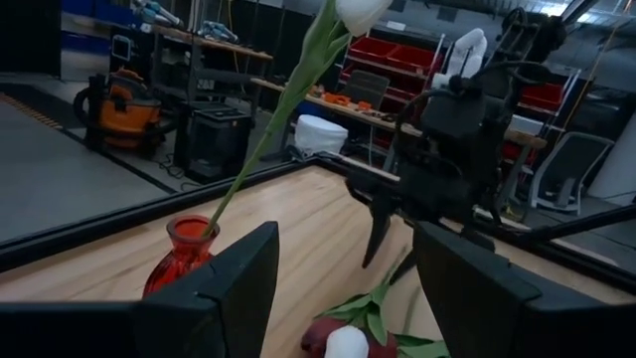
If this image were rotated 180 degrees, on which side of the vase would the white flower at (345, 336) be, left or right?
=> left
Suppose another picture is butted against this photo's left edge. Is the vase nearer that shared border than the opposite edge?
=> yes
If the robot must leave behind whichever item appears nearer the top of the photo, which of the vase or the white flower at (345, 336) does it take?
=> the white flower
